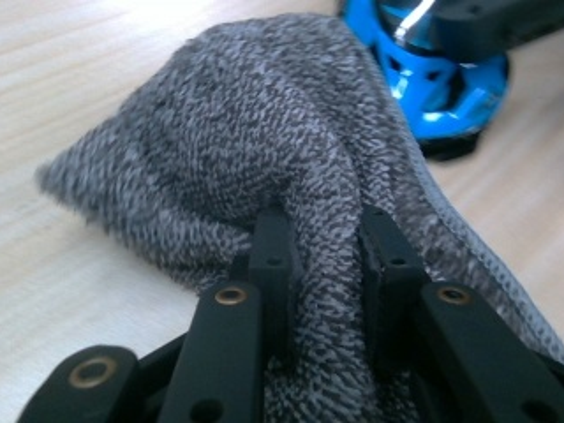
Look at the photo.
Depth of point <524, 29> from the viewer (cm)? 11.4 cm
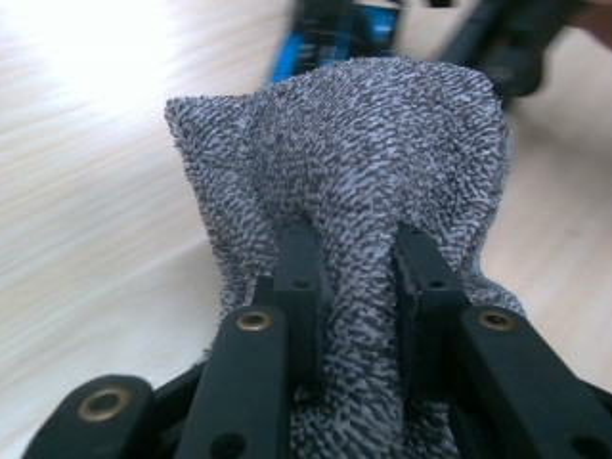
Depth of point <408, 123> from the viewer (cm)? 9.8 cm
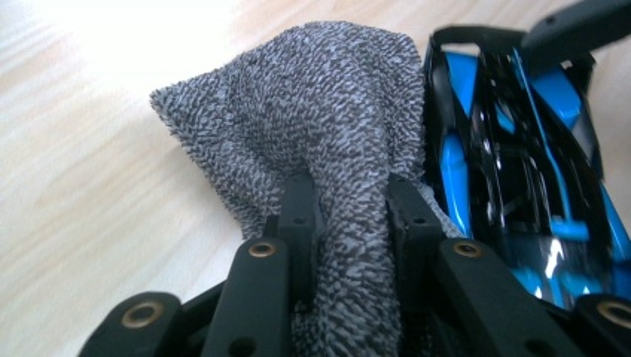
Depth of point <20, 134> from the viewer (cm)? 13.1 cm
